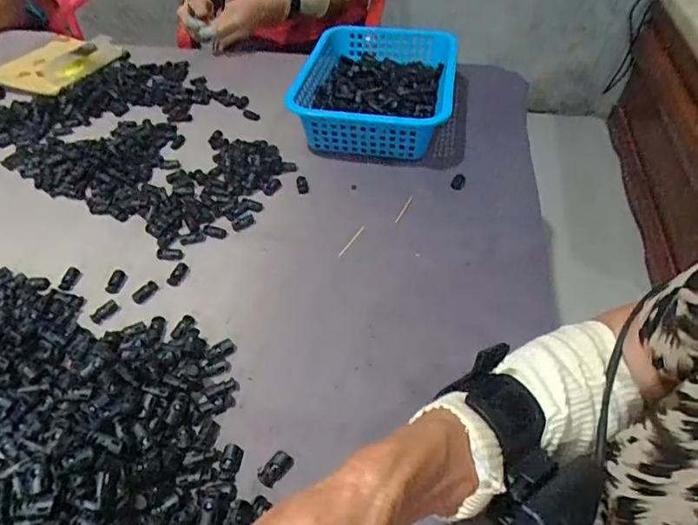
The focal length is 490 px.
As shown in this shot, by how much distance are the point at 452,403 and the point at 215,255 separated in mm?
381

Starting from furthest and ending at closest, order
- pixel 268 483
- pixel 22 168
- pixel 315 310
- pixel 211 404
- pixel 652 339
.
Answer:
1. pixel 22 168
2. pixel 315 310
3. pixel 211 404
4. pixel 268 483
5. pixel 652 339

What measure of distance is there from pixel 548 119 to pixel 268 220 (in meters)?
1.55

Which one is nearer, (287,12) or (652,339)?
(652,339)

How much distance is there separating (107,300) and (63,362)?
0.08m

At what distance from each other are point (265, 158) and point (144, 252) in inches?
8.10

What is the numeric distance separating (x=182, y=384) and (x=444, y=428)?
0.899ft

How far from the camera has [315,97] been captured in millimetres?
724

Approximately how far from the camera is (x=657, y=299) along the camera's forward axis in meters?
0.27

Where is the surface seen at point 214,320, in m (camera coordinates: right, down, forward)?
(-0.135, 0.058, 0.493)

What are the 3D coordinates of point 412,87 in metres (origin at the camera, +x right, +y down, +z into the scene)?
(0.097, -0.267, 0.747)

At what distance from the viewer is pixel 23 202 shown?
63.7 centimetres

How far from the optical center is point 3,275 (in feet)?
1.75

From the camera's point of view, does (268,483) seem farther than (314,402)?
No

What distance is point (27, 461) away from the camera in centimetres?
35.7

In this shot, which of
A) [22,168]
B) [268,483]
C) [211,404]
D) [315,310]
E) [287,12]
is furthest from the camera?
[287,12]

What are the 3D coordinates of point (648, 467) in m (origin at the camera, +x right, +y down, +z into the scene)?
(0.164, 0.112, 0.268)

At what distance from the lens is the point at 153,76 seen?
2.788 feet

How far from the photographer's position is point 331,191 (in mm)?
637

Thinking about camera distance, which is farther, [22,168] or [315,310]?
[22,168]

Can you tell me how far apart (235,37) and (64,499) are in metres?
0.85

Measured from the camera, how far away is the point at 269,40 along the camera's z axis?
3.434 feet

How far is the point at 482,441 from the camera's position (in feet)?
0.74
